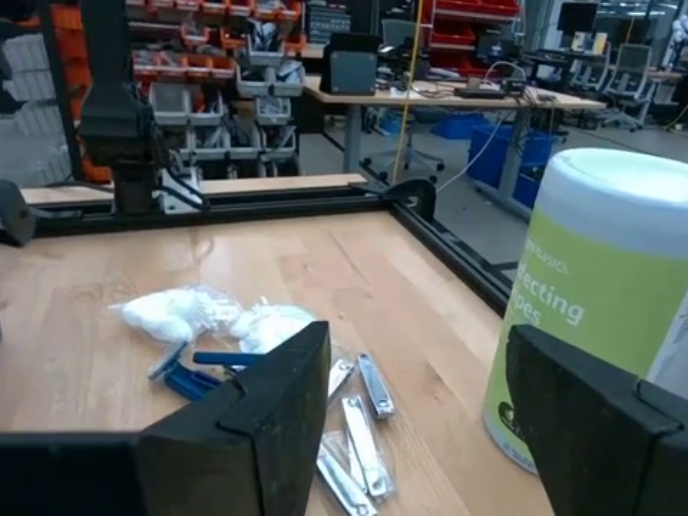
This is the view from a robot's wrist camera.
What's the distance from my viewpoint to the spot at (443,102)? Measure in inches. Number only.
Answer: 91.1
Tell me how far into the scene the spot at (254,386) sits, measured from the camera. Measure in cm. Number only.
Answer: 7.2
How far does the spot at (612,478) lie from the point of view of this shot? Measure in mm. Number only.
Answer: 64
